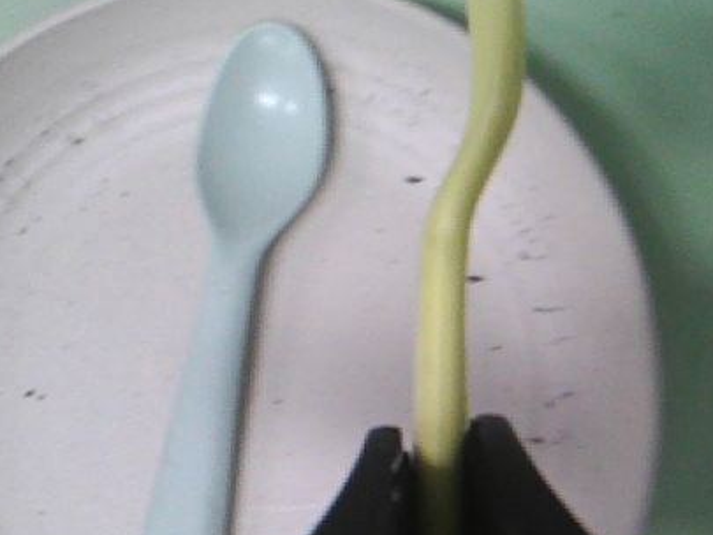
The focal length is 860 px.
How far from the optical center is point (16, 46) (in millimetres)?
209

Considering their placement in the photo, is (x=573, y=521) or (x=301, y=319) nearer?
(x=573, y=521)

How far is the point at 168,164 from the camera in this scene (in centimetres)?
22.4

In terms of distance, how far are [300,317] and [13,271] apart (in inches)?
2.91

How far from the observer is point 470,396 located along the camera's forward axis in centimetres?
20.5

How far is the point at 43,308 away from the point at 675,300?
6.15 inches

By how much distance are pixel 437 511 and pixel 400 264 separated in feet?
0.370

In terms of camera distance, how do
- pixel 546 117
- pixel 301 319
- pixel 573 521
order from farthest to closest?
pixel 301 319 → pixel 546 117 → pixel 573 521

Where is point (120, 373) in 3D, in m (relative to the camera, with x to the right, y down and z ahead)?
(-0.058, 0.026, 0.221)

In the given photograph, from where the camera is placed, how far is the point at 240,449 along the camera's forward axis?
0.707 feet

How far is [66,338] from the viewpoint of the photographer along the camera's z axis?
225 millimetres

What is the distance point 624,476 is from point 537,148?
0.075m

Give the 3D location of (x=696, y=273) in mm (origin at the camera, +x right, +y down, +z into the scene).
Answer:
(82, 2, 203)

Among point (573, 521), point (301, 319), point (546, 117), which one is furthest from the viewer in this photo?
point (301, 319)

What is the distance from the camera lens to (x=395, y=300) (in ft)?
0.693

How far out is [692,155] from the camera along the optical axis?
20.5cm

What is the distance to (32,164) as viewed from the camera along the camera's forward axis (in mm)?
224

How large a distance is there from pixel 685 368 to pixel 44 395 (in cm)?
15.7

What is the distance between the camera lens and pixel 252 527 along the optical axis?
0.694 feet

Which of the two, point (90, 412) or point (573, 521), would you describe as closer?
point (573, 521)

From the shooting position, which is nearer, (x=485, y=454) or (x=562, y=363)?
(x=485, y=454)

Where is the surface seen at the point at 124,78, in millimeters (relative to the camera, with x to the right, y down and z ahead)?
(-57, -47, 221)

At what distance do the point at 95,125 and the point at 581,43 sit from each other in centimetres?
12.3
